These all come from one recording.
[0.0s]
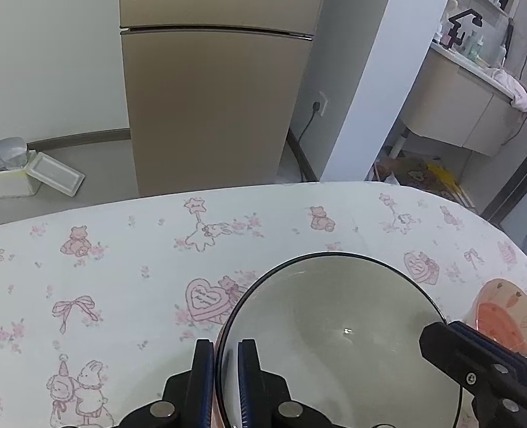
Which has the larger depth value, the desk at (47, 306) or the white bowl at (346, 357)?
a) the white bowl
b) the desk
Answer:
b) the desk
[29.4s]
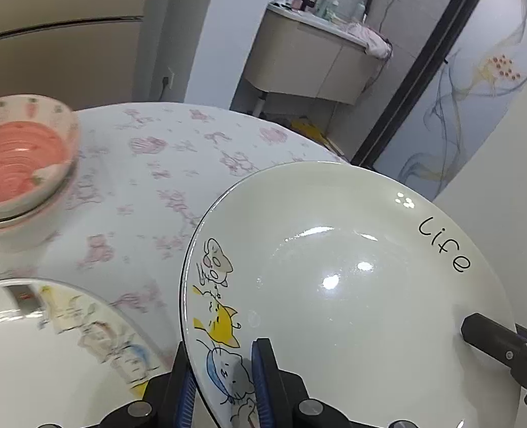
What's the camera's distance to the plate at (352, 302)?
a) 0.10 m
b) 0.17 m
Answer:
b) 0.17 m
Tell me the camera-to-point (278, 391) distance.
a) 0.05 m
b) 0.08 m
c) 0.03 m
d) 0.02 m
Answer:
b) 0.08 m
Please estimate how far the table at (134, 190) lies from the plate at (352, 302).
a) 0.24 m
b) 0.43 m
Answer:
a) 0.24 m
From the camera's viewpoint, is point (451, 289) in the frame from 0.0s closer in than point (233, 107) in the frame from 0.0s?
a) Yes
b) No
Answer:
a) Yes
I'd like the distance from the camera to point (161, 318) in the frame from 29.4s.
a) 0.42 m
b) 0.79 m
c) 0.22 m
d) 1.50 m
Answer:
c) 0.22 m
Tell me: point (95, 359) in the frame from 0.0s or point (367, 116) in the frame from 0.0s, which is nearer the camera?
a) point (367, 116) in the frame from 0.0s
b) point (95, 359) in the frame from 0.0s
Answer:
b) point (95, 359) in the frame from 0.0s
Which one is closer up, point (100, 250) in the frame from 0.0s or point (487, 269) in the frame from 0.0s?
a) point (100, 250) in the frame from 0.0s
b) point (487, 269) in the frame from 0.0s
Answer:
a) point (100, 250) in the frame from 0.0s
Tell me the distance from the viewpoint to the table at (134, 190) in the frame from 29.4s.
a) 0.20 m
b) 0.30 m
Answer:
b) 0.30 m
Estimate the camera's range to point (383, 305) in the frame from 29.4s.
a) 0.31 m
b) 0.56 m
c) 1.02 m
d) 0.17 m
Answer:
d) 0.17 m
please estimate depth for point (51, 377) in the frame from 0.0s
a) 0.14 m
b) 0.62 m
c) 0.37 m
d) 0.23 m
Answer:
a) 0.14 m
